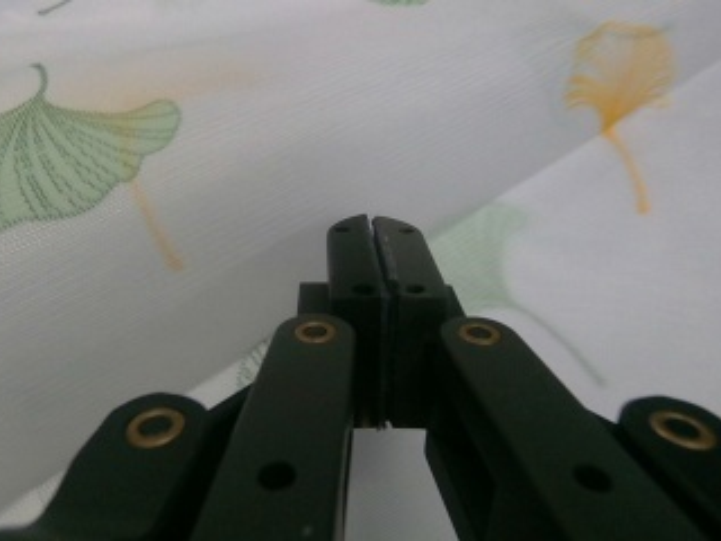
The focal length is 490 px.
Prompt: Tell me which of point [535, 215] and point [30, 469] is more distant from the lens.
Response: Point [535, 215] sits farther back.

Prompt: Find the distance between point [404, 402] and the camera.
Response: 3.4 inches.

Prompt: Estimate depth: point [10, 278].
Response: 4.6 inches or so.

